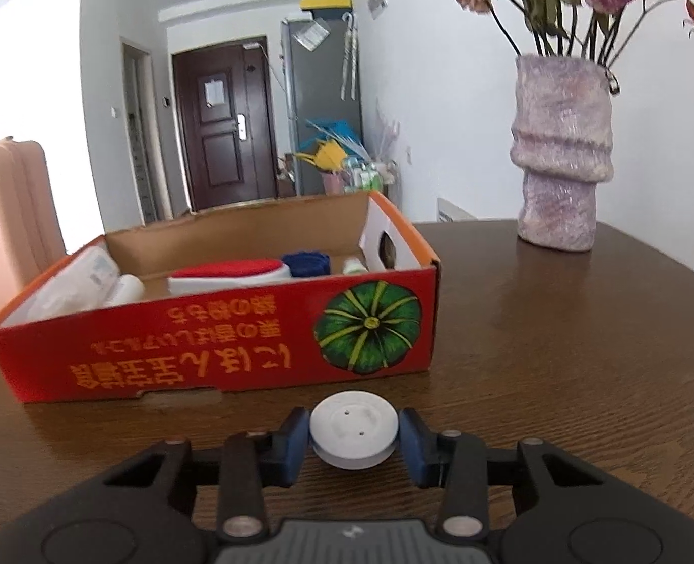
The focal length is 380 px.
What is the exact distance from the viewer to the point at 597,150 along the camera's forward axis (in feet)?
1.12

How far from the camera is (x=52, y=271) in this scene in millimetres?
277

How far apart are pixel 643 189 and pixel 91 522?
2.248 feet

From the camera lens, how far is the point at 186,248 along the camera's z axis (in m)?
0.40

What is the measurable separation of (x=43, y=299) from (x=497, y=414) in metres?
0.32

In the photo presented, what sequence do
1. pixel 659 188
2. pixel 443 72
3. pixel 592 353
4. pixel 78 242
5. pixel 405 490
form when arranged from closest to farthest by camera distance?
pixel 405 490, pixel 592 353, pixel 659 188, pixel 443 72, pixel 78 242

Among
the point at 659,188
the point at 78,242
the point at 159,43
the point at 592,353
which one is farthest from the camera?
the point at 159,43

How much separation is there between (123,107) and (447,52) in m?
2.84

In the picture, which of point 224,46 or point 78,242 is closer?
point 78,242

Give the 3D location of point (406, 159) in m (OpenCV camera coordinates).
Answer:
(0.288, -0.607, 1.757)

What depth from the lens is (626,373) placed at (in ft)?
0.65

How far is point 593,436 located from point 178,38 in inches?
199.03

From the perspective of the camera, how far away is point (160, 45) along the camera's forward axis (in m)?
3.33

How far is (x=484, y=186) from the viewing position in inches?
40.85

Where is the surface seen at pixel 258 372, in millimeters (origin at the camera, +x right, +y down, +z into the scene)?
(-51, 52, 208)

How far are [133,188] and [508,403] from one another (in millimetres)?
3503

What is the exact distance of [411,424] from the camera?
0.361ft

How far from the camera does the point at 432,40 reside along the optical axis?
3.905ft

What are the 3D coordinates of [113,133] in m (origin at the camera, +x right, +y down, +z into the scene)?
(-1.883, -1.269, 2.459)

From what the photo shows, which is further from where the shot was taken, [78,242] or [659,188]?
[78,242]

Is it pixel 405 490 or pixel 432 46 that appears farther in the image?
pixel 432 46

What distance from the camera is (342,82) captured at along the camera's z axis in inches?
102.53

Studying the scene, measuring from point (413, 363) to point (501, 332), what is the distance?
8.3cm
